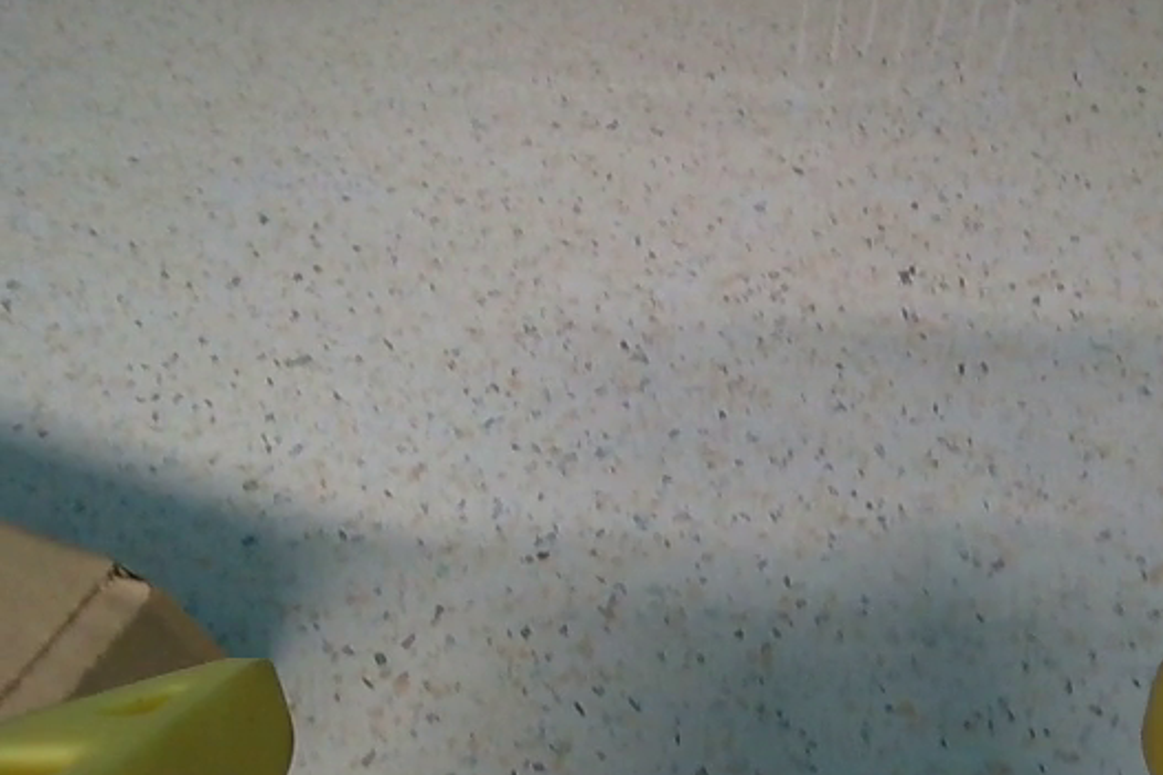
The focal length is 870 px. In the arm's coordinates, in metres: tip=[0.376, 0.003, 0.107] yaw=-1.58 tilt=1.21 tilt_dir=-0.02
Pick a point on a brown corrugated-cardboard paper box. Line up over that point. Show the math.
Brown corrugated-cardboard paper box: pixel (82, 628)
Spot straight below the gripper: below the image
Gap right in the image: about -0.107 m
Gap up in the image: about 0.032 m
Image right, in the arm's axes = (cos(yaw), sin(yaw)) = (cos(-1.58), sin(-1.58)) = (-0.009, -1.000)
Image up, in the arm's axes = (-sin(yaw), cos(yaw)) = (1.000, -0.009)
Move = gap right * image right + gap up * image up = -0.107 * (-0.009, -1.000) + 0.032 * (1.000, -0.009) = (0.033, 0.107) m
Target = tip + move = (0.376, 0.003) + (0.033, 0.107) = (0.409, 0.110) m
Distance to move = sqrt(0.033^2 + 0.107^2) = 0.112 m
Already lined up (within 0.02 m)? 0.112 >= 0.02, so no
